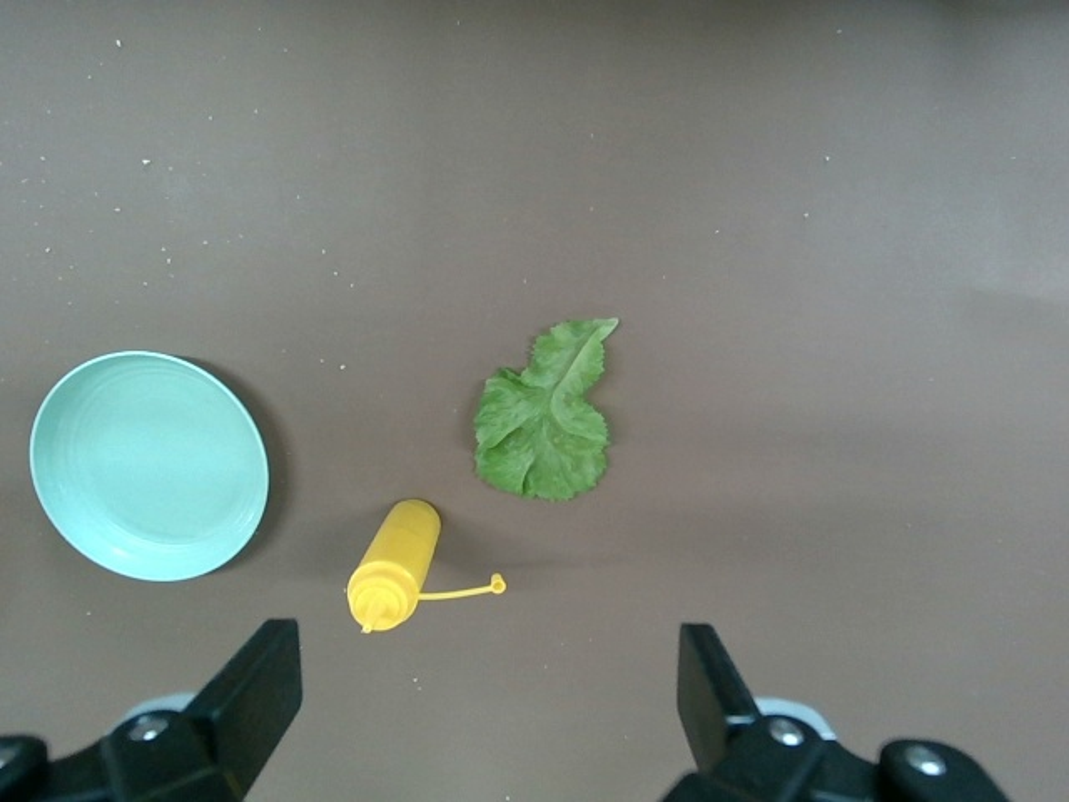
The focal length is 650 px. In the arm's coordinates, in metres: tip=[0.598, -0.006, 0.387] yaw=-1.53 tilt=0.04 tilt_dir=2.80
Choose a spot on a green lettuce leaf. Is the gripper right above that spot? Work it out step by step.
Green lettuce leaf: at (545, 416)
Spot straight below the gripper: (528, 407)
Gap right in the image ≈ 0.015 m
Gap up in the image ≈ -0.009 m
Image right, in the arm's axes = (cos(yaw), sin(yaw)) = (cos(-1.53), sin(-1.53)) = (0.041, -0.999)
Image up, in the arm's axes = (-sin(yaw), cos(yaw)) = (0.999, 0.041)
Move = gap right × image right + gap up × image up = 0.015 × (0.041, -0.999) + (-0.009) × (0.999, 0.041) = (-0.008, -0.015) m
New position = tip + move = (0.598, -0.006) + (-0.008, -0.015) = (0.590, -0.021) m
Length of the move = √((-0.008)² + (-0.015)²) = 0.017 m
Lined up (within 0.02 m)? 0.017 < 0.02, so yes
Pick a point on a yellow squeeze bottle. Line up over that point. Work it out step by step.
Yellow squeeze bottle: at (396, 565)
Spot straight below the gripper: (528, 407)
Gap right in the image ≈ -0.087 m
Gap up in the image ≈ -0.089 m
Image right, in the arm's axes = (cos(yaw), sin(yaw)) = (cos(-1.53), sin(-1.53)) = (0.041, -0.999)
Image up, in the arm's axes = (-sin(yaw), cos(yaw)) = (0.999, 0.041)
Move = gap right × image right + gap up × image up = -0.087 × (0.041, -0.999) + (-0.089) × (0.999, 0.041) = (-0.092, 0.083) m
New position = tip + move = (0.598, -0.006) + (-0.092, 0.083) = (0.506, 0.077) m
Length of the move = √((-0.092)² + 0.083²) = 0.124 m
Lined up already (within 0.02 m)? 0.124 ≥ 0.02, so no
